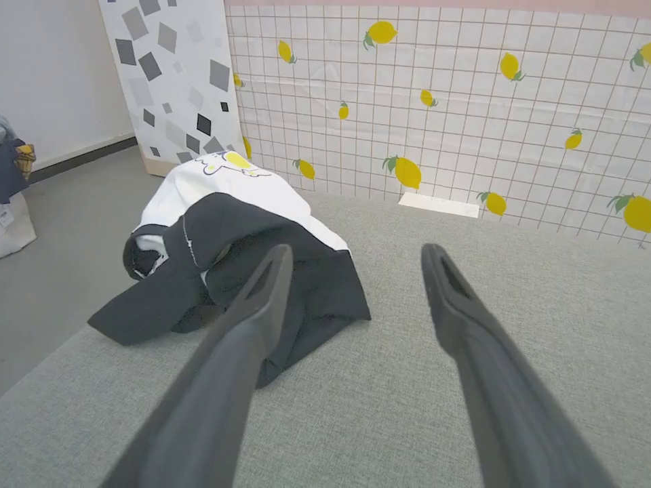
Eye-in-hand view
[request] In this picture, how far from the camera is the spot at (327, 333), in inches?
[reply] 10.9 in.
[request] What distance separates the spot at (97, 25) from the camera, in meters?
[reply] I'd say 1.490 m.
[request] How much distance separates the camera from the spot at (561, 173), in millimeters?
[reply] 809 mm or so.
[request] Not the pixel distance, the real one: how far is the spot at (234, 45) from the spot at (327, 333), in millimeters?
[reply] My estimate is 1038 mm.
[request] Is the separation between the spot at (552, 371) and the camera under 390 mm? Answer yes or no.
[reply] yes
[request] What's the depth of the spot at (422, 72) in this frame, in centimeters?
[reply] The camera is 82.8 cm from the spot at (422, 72).
